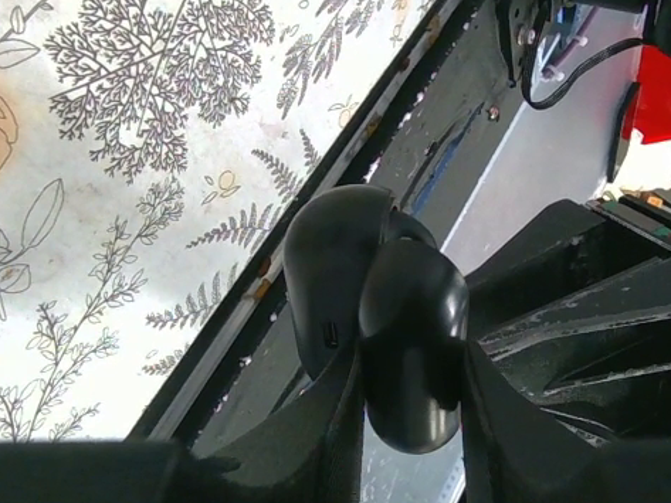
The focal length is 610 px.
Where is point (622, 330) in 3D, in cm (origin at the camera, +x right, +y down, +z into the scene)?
(8.3, 2.3, 16.6)

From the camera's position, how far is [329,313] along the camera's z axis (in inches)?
5.58

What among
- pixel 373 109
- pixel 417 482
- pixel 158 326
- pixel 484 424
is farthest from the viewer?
pixel 417 482

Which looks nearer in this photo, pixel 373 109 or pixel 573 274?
pixel 573 274

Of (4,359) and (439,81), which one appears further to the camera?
(439,81)

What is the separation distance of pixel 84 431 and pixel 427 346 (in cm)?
14.4

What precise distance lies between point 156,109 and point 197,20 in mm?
31

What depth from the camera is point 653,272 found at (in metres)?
0.163

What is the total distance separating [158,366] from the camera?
0.235 metres

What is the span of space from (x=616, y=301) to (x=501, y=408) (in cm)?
8.0

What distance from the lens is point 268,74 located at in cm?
23.2

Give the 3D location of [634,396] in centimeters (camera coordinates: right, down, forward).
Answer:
(9.4, 4.5, 17.9)

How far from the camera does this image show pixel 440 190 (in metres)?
0.387

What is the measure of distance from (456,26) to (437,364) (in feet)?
0.869

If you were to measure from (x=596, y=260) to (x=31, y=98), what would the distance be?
16.9 centimetres

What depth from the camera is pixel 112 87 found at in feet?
0.601

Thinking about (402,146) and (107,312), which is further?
(402,146)

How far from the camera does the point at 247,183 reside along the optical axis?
0.242 meters

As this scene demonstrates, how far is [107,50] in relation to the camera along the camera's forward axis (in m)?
0.178

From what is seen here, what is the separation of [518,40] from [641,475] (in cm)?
40.5

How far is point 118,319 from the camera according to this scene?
0.696ft

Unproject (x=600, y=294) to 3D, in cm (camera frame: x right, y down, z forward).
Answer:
(7.4, 1.2, 16.1)

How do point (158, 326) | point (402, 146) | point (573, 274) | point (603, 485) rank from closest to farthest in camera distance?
point (603, 485) → point (573, 274) → point (158, 326) → point (402, 146)
